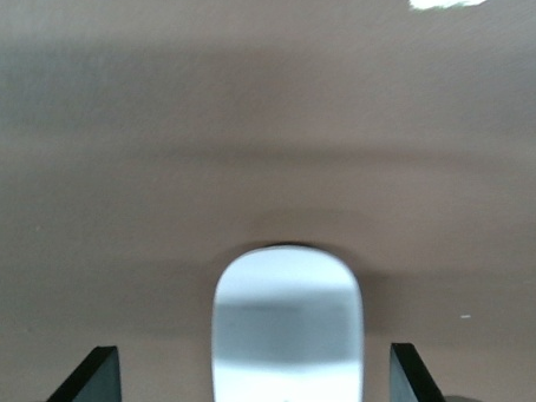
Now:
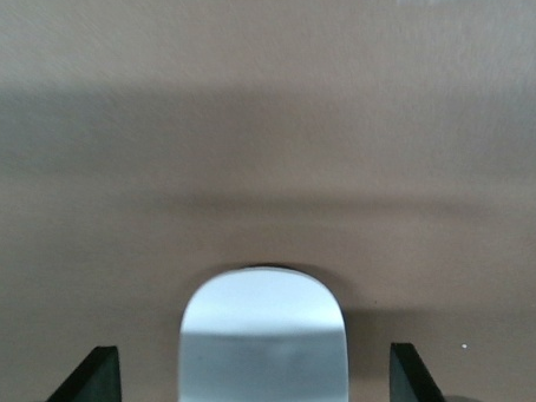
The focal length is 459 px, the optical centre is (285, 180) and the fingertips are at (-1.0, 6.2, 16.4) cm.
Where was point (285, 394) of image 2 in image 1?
[306, 354]
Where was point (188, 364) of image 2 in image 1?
[221, 330]
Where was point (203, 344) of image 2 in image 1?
[234, 313]
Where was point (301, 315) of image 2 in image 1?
[321, 284]
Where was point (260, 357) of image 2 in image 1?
[284, 323]
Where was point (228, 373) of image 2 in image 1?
[256, 337]
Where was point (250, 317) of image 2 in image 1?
[276, 289]
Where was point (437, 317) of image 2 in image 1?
[441, 287]
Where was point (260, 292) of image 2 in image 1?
[284, 266]
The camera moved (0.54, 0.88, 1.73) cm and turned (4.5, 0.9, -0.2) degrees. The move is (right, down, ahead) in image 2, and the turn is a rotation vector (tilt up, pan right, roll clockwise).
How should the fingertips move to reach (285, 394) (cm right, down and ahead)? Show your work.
Same point in image 1: (306, 354)
Lens distortion: small
Without the rotation = (306, 354) rotated by (-4.5, -0.9, 0.2) degrees = (299, 397)
Parallax in x = 299 − 285 = 14 px
Pixels from centre = 299 − 285 = 14 px
Depth = (focal length × move right − pixels from centre × move ahead) ÷ parallax = (459 × 0.54 − 14 × 1.73) ÷ 14 = (247.86 − 24.22) ÷ 14 = 223.64 ÷ 14 = 16.0 cm
Right of the camera = (x − centre x) × depth ÷ focal length = (285 − 285) × 16.0 ÷ 459 = 0.0 cm
Down from the camera = (y − centre y) × depth ÷ focal length = (394 − 180) × 16.0 ÷ 459 = 7.5 cm
Offset = (right, down, depth) − fingertips = (0.0, 7.5, 16.0) − (-1.0, 6.2, 16.4) = (1.0, 1.3, -0.4) cm
Between the fingers? maybe
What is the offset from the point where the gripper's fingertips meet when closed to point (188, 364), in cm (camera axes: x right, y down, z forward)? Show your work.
Same point in image 1: (221, 330)
Lens distortion: small
Without the rotation = (221, 330) rotated by (-4.5, -0.9, 0.2) degrees = (211, 371)
Parallax in x = 211 − 188 = 23 px
Pixels from centre = 211 − 285 = -74 px
Depth = (focal length × move right − pixels from centre × move ahead) ÷ parallax = (459 × 0.54 − (-74) × 1.73) ÷ 23 = (247.86 − (-128.02)) ÷ 23 = 375.88 ÷ 23 = 16.3 cm
Right of the camera = (x − centre x) × depth ÷ focal length = (188 − 285) × 16.3 ÷ 459 = -3.4 cm
Down from the camera = (y − centre y) × depth ÷ focal length = (364 − 180) × 16.3 ÷ 459 = 6.5 cm
Offset = (right, down, depth) − fingertips = (-3.4, 6.5, 16.3) − (-1.0, 6.2, 16.4) = (-2.4, 0.3, -0.1) cm
Between the fingers? maybe
